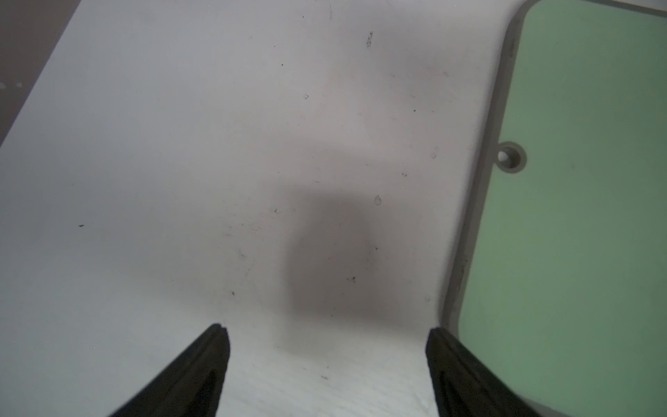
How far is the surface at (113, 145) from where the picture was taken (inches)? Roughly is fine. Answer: 7 inches
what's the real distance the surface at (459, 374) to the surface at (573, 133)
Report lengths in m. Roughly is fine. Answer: 0.15 metres
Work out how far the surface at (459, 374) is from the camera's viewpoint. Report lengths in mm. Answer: 74 millimetres
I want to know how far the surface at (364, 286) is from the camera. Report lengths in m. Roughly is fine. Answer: 0.14 metres
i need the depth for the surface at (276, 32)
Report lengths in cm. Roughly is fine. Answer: 17 centimetres
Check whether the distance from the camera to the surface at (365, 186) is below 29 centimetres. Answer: yes
